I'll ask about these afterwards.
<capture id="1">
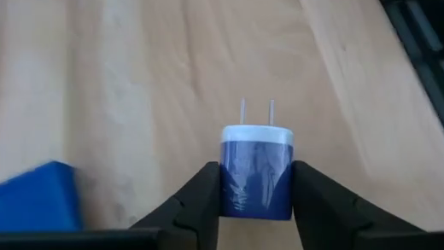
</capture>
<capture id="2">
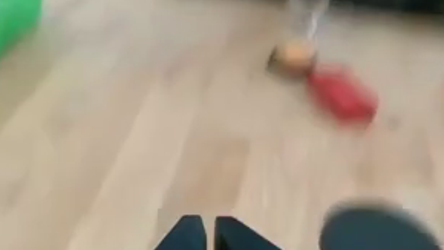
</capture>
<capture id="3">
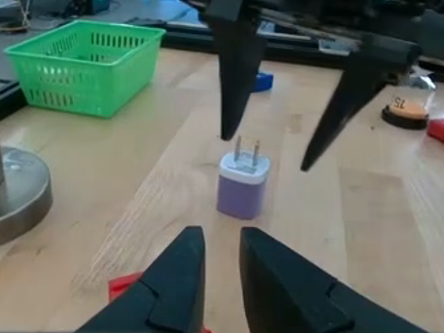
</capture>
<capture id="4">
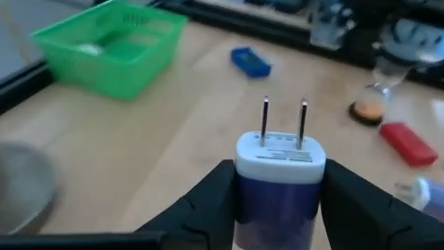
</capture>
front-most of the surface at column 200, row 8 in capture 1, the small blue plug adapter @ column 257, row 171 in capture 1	small blue plug adapter @ column 257, row 171 in capture 1
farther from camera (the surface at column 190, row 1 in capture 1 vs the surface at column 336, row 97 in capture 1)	surface at column 190, row 1 in capture 1
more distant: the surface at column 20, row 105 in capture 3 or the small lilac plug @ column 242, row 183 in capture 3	surface at column 20, row 105 in capture 3
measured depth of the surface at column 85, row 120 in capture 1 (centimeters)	14.4
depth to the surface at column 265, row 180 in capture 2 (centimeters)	36.2
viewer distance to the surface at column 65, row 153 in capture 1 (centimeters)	13.9
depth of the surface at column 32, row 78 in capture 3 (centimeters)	38.3
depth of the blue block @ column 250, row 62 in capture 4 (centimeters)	43.3
